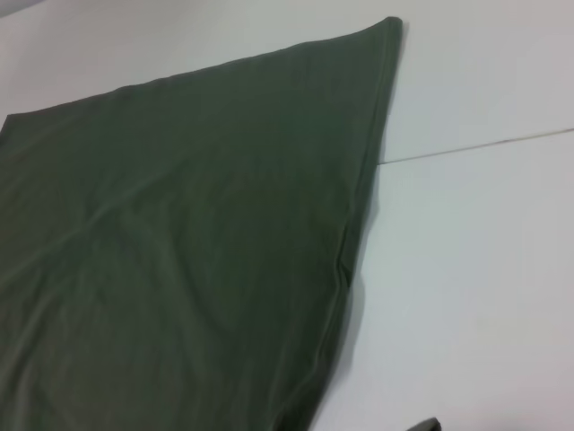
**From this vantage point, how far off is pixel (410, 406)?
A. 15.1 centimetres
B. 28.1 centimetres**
B

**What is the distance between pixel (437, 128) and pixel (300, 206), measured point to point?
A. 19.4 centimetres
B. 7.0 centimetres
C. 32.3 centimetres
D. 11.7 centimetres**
D

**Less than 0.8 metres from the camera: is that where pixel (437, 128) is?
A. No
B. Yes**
B

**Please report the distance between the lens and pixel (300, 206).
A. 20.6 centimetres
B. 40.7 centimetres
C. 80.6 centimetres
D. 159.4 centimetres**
B

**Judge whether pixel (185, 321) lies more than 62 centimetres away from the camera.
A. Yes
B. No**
B

